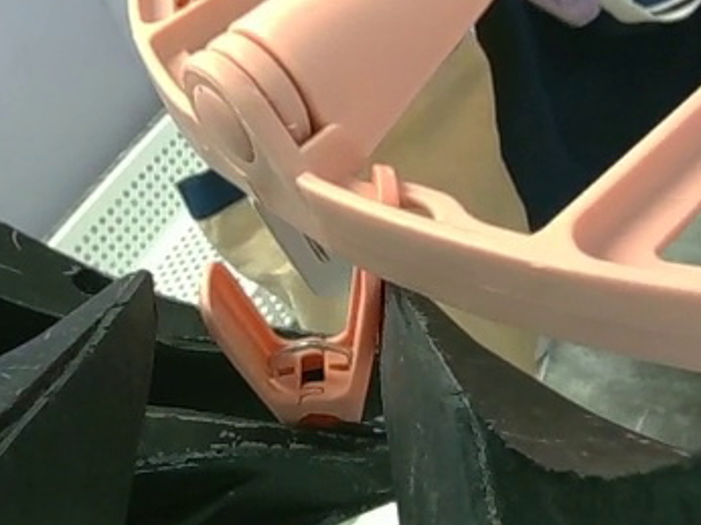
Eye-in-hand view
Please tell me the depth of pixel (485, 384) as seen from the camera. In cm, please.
9.4 cm, roughly.

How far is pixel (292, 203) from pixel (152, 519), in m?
Estimated: 0.076 m.

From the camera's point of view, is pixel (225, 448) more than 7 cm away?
yes

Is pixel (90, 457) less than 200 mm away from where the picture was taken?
yes

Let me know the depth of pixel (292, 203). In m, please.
I'd estimate 0.139 m.

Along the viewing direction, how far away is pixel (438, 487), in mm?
90 mm from the camera.

